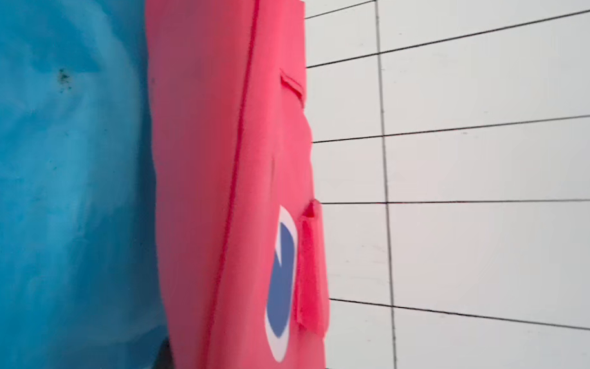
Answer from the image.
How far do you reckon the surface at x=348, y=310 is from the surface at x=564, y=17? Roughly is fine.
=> 29 centimeters or so.
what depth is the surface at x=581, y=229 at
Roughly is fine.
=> About 38 centimeters from the camera.
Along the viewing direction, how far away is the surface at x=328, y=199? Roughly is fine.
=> I'd say 45 centimeters.
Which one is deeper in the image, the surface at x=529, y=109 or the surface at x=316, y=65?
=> The surface at x=316, y=65 is the more distant one.
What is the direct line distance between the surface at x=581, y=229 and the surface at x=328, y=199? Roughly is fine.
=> Best guess: 19 centimeters.
